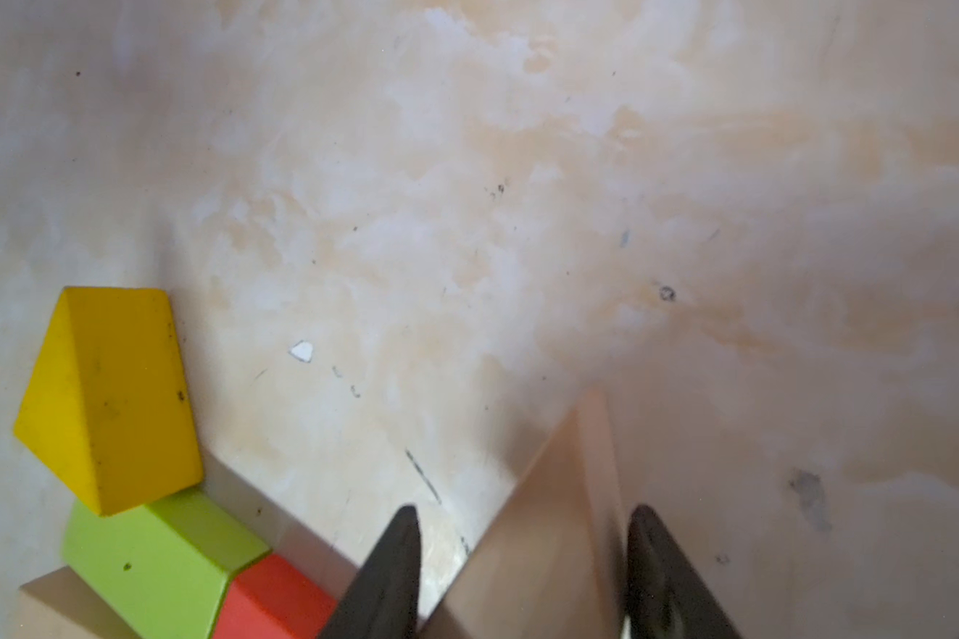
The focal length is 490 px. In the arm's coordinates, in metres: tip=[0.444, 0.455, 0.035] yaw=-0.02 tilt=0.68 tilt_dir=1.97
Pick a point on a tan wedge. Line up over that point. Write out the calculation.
Tan wedge: pixel (540, 573)
Where the gripper would land: (512, 541)
Gap right in the image: about 0.008 m
Gap up in the image: about -0.001 m
Image right, in the arm's axes = (cos(yaw), sin(yaw)) = (cos(-0.02), sin(-0.02)) = (1.000, -0.020)
Image up, in the arm's axes = (-sin(yaw), cos(yaw)) = (0.020, 1.000)
Move = gap right * image right + gap up * image up = 0.008 * (1.000, -0.020) + (-0.001) * (0.020, 1.000) = (0.008, -0.001) m
Target = tip + move = (0.444, 0.455) + (0.008, -0.001) = (0.452, 0.454) m
Length of the move = sqrt(0.008^2 + (-0.001)^2) = 0.008 m
Lined up to begin with (within 0.02 m)? 0.008 < 0.02, so yes
